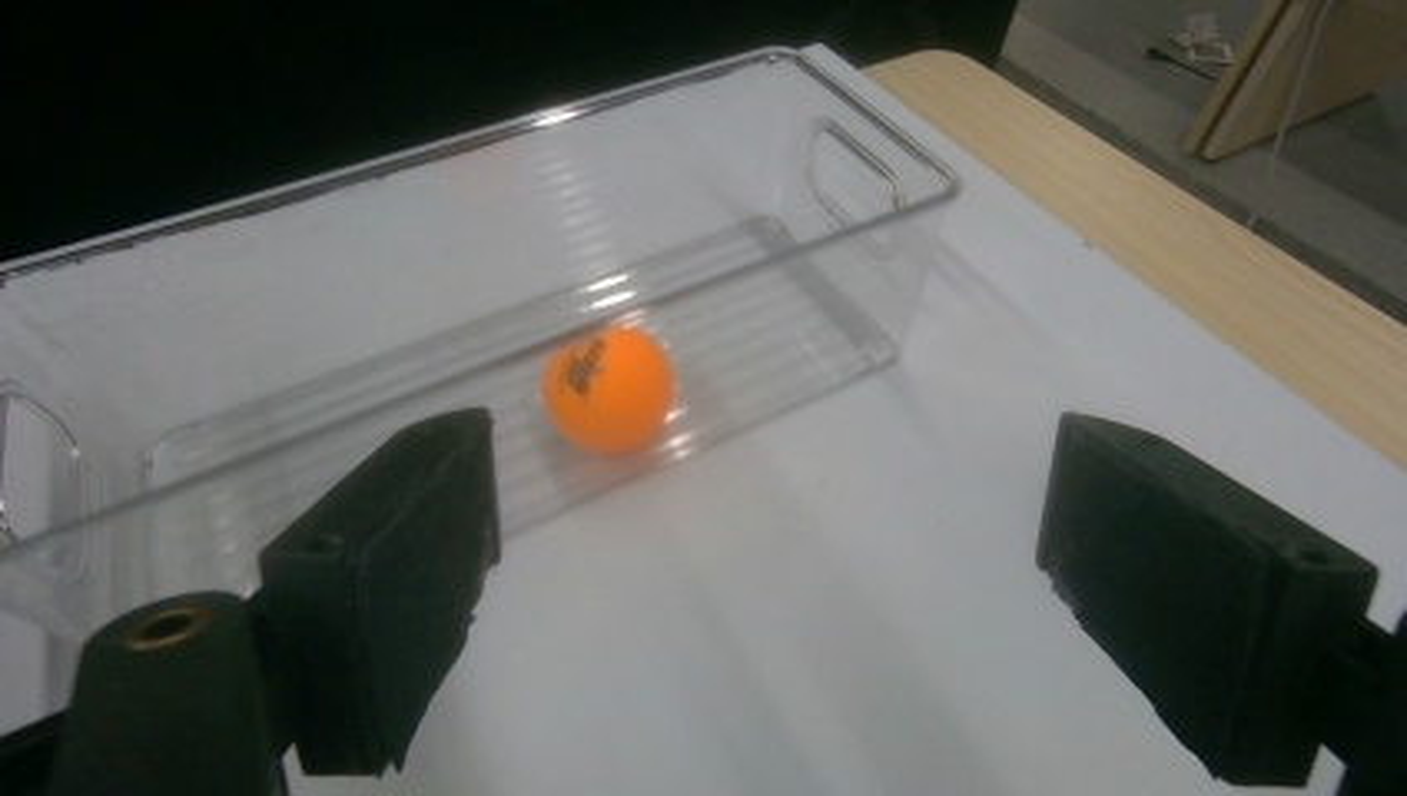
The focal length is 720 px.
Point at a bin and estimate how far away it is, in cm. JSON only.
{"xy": [413, 250], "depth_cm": 24.0}
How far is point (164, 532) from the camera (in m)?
0.156
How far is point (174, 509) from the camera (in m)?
0.151
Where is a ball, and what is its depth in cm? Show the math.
Location: (605, 389)
Opposite edges: (552, 425), (670, 366)
Size in the image = sqrt((670 - 552)**2 + (425 - 366)**2) = 132 px
Actual size ~ 3.8 cm
Distance from the camera = focal length * actual size / size in the image = 720 * 3.8 / 132 = 20.7 cm
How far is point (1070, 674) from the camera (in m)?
0.194
